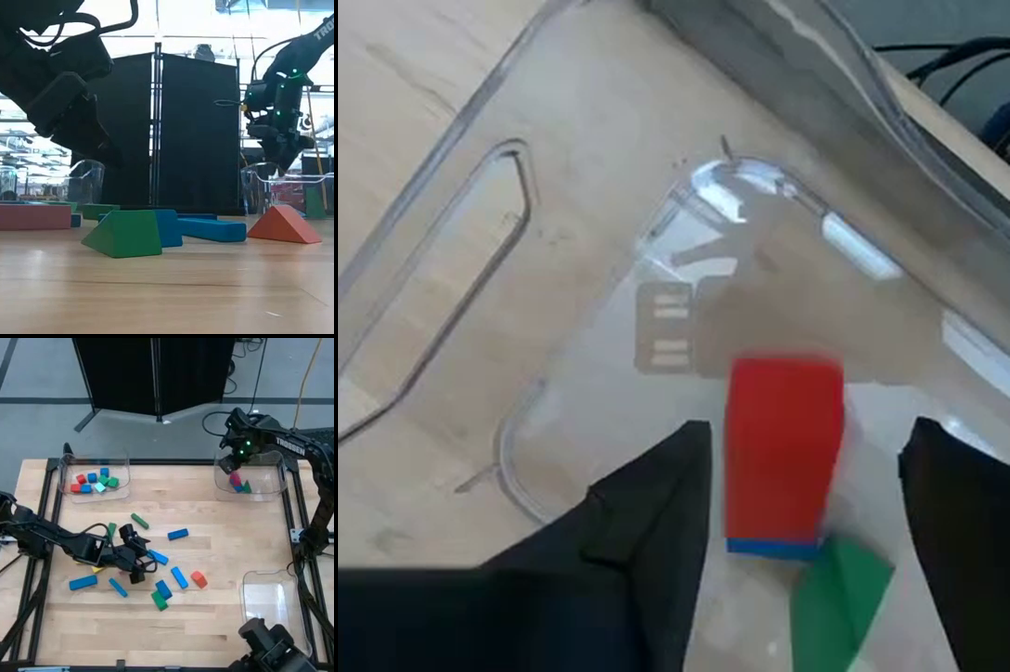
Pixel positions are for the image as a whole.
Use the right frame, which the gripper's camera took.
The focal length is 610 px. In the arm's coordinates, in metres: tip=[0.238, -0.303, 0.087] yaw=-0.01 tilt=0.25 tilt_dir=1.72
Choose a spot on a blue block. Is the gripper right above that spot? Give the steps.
Blue block: at (764, 547)
Going straight down, the gripper lands at: (801, 373)
Error right in the picture ≈ -0.011 m
Error up in the picture ≈ -0.060 m
Picture right, in the arm's axes = (cos(yaw), sin(yaw)) = (cos(-0.01), sin(-0.01)) = (1.000, -0.010)
Picture up, in the arm's axes = (-sin(yaw), cos(yaw)) = (0.010, 1.000)
Move = error right × picture right + error up × picture up = -0.011 × (1.000, -0.010) + (-0.060) × (0.010, 1.000) = (-0.012, -0.060) m
Goal = tip + move = (0.238, -0.303) + (-0.012, -0.060) = (0.226, -0.363) m
Length of the move = √((-0.012)² + (-0.060)²) = 0.061 m
Lined up (within 0.02 m)? 0.061 ≥ 0.02, so no
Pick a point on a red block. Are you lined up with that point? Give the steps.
Red block: at (782, 451)
Going straight down, the gripper lands at: (801, 373)
Error right in the picture ≈ -0.005 m
Error up in the picture ≈ -0.022 m
Picture right, in the arm's axes = (cos(yaw), sin(yaw)) = (cos(-0.01), sin(-0.01)) = (1.000, -0.010)
Picture up, in the arm's axes = (-sin(yaw), cos(yaw)) = (0.010, 1.000)
Move = error right × picture right + error up × picture up = -0.005 × (1.000, -0.010) + (-0.022) × (0.010, 1.000) = (-0.005, -0.022) m
Goal = tip + move = (0.238, -0.303) + (-0.005, -0.022) = (0.233, -0.325) m
Length of the move = √((-0.005)² + (-0.022)²) = 0.023 m
Lined up (within 0.02 m)? 0.023 ≥ 0.02, so no
